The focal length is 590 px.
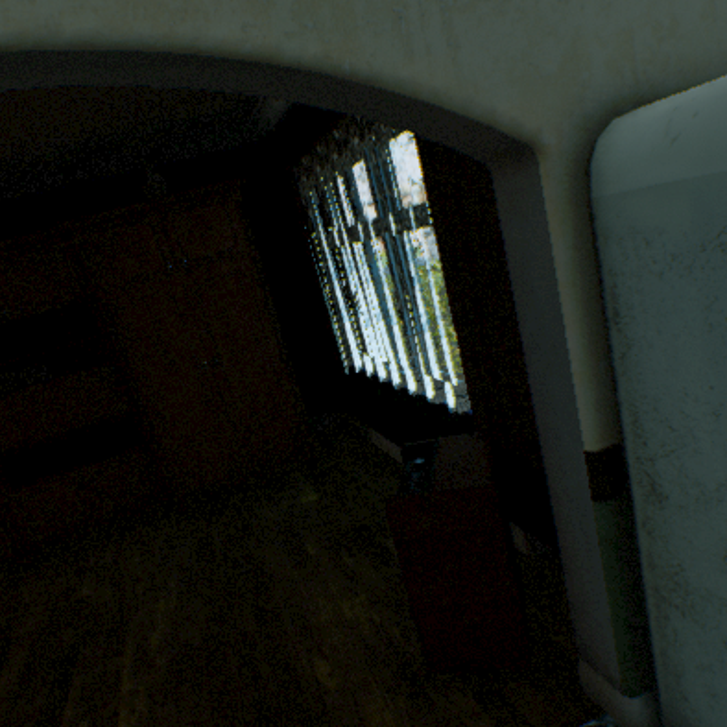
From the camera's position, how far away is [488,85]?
1.57 meters

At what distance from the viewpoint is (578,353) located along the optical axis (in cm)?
177

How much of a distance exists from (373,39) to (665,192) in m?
0.77

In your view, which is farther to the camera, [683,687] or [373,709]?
[373,709]

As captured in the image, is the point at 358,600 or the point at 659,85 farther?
the point at 358,600

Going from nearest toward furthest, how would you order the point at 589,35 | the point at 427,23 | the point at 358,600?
1. the point at 427,23
2. the point at 589,35
3. the point at 358,600

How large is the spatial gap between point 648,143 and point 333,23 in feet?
2.58

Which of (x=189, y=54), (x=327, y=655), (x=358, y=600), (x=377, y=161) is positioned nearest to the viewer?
(x=189, y=54)

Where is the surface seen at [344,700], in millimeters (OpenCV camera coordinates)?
(-91, 1524, 2538)

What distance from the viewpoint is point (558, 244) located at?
67.2 inches

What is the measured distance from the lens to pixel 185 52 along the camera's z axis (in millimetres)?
1351

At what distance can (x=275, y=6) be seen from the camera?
138 cm

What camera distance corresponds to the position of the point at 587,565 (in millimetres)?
2020

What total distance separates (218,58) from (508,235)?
980 mm

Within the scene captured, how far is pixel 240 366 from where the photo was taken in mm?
5218

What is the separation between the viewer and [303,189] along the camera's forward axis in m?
5.67

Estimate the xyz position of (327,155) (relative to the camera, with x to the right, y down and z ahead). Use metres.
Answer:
(-0.27, -1.49, 4.44)

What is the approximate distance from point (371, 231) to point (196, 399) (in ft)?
6.97

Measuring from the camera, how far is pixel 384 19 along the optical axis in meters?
1.47

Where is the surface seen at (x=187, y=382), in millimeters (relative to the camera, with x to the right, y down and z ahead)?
(-1542, 185, 5083)

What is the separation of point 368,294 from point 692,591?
3668 millimetres

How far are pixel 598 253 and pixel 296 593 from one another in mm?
2684

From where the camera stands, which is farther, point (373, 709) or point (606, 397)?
point (373, 709)
